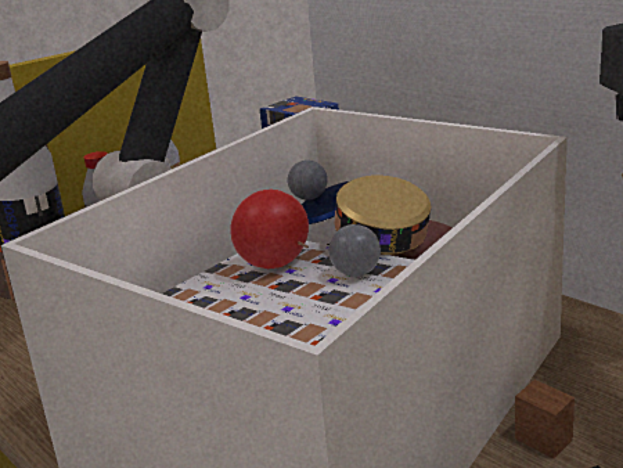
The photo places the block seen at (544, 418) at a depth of 62 centimetres.
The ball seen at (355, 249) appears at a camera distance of 60 centimetres.
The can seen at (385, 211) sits 65 centimetres from the camera.
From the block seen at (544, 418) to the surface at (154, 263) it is 37 centimetres.
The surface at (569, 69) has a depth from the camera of 101 centimetres.
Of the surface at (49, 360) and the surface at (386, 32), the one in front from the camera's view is the surface at (49, 360).
